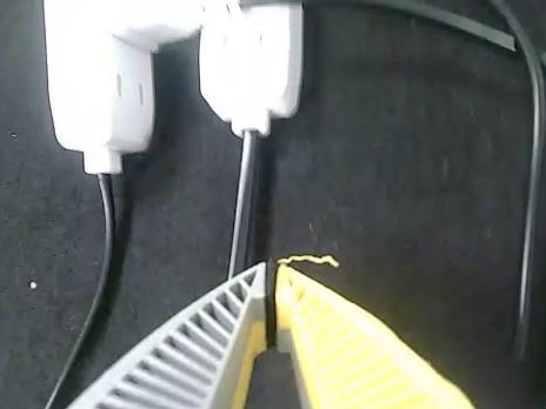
1. Is point (5, 102) or is the angled plug at (99, 76) the farther one from the camera? Answer in a sentence.
Point (5, 102) is deeper.
2. how far the angled plug at (99, 76) from the rounded socket block at (250, 37)
Answer in a sentence.
It's about 1.9 inches.
3. Range to point (218, 108)? Answer in a sentence.
I'd estimate 6.9 inches.
